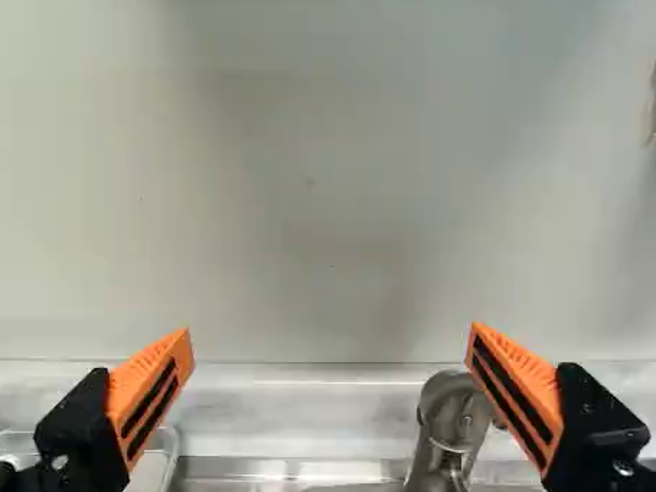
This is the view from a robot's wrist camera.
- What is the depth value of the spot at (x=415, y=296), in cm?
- 32.2 cm
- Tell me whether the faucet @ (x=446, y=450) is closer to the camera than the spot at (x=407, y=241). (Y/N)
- Y
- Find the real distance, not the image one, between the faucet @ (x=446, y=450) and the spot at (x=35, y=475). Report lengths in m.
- 0.228 m
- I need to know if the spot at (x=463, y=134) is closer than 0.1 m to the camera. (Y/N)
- N
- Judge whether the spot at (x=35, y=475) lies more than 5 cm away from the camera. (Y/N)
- Y
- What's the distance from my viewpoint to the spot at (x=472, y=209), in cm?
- 27.5 cm
